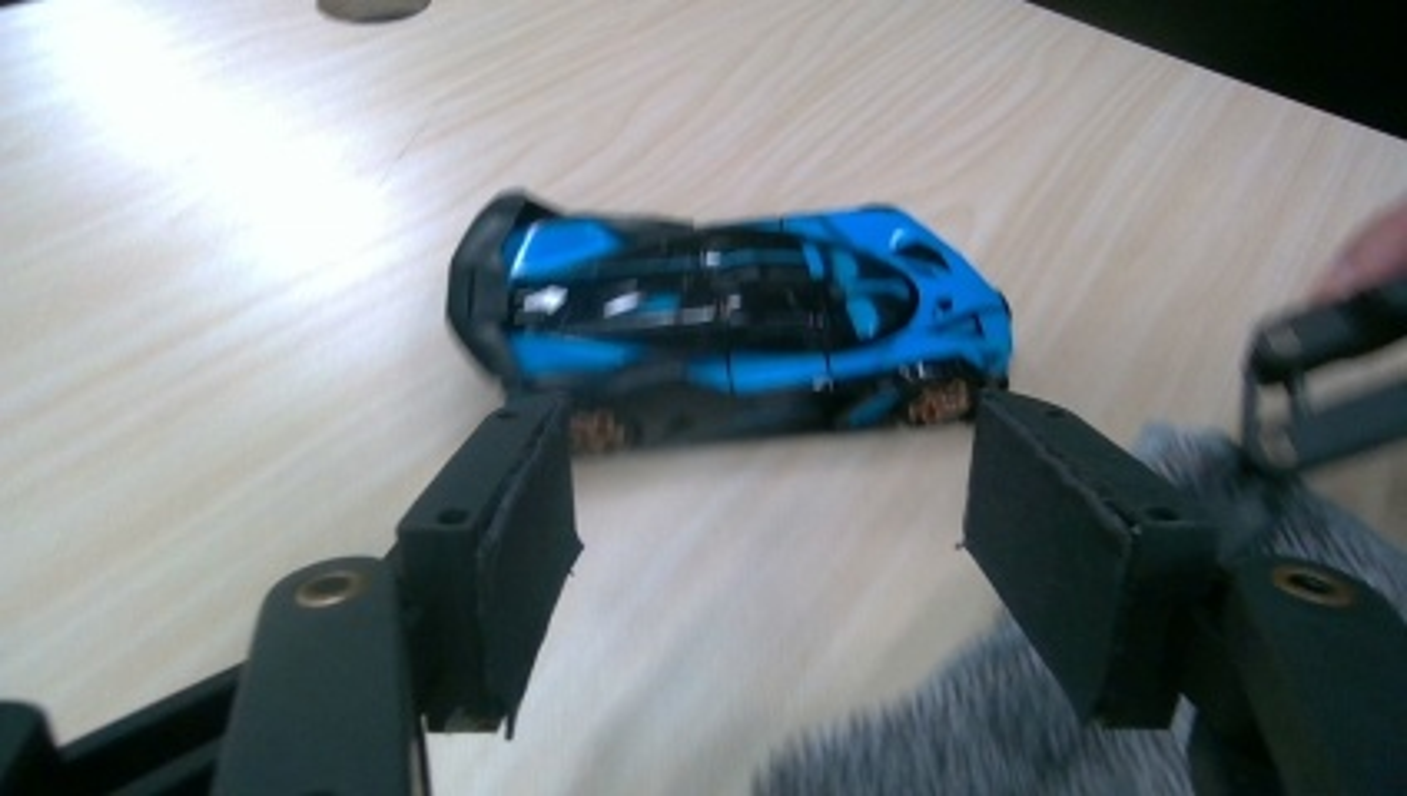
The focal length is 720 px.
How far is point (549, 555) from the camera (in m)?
0.089
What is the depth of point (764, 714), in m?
0.147
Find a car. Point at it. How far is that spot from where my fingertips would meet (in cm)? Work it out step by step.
Where the fingertips would meet: pixel (765, 446), depth ≈ 11.4 cm
Car: pixel (798, 323), depth ≈ 17.8 cm
Ahead = object depth - fingertip depth = 17.8 - 11.4 = 6.4 cm
Right of the fingertips ≈ 1.4 cm
Down from the fingertips ≈ -2.6 cm
Distance = √(ahead² + right² + down²) = √(6.4² + 1.4² + (-2.6)²) = 7.0 cm
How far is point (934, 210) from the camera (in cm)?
25.9
